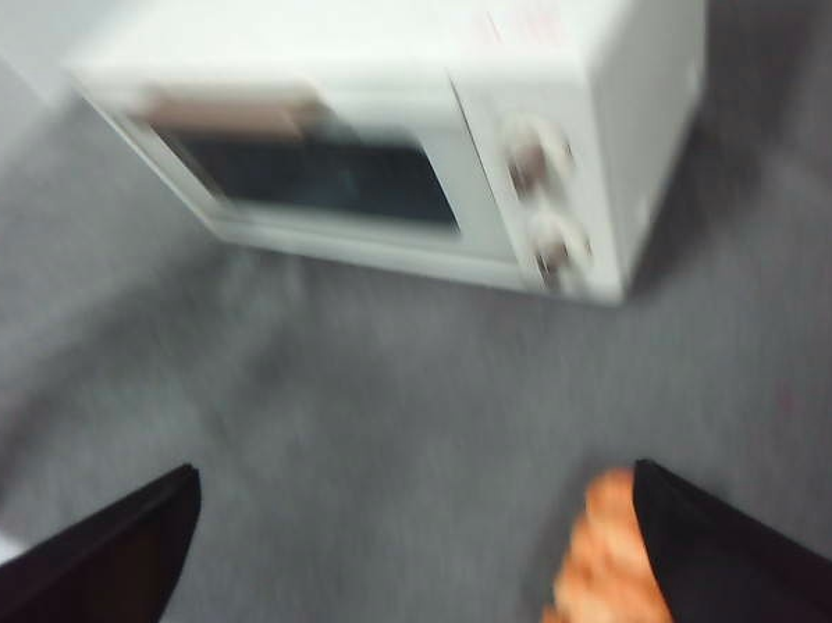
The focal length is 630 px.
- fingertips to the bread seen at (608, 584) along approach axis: 12.3 centimetres.
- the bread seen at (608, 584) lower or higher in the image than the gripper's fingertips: Lower.
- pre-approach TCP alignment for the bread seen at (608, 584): 8.7 centimetres right / 14.0 centimetres down.
